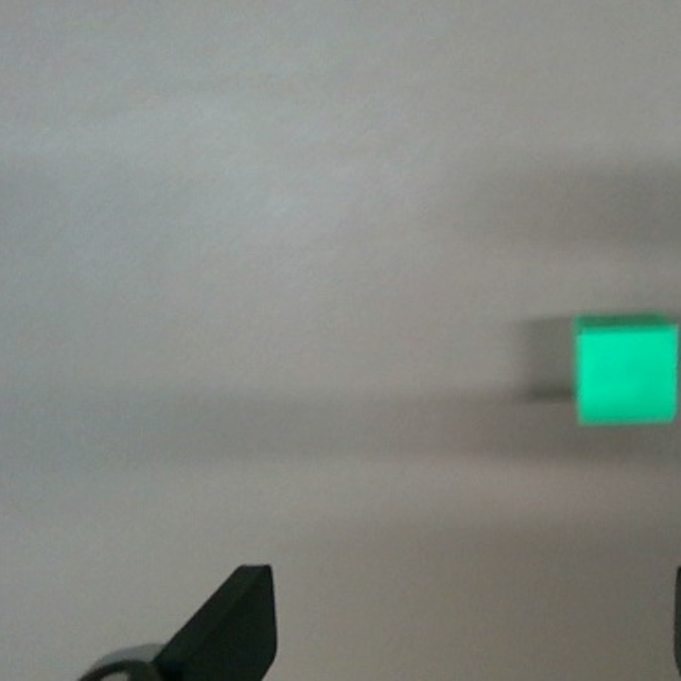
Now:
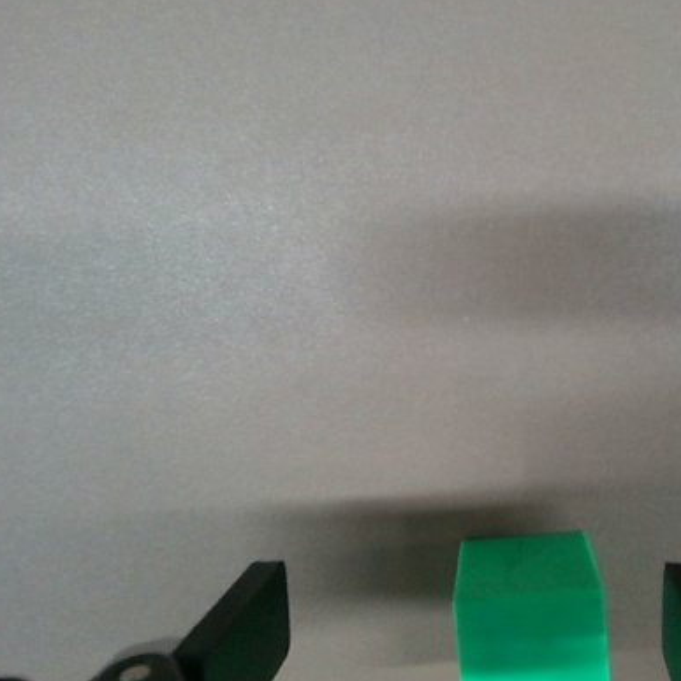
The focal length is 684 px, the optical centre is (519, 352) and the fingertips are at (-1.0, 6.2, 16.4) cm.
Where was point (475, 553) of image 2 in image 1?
[585, 320]
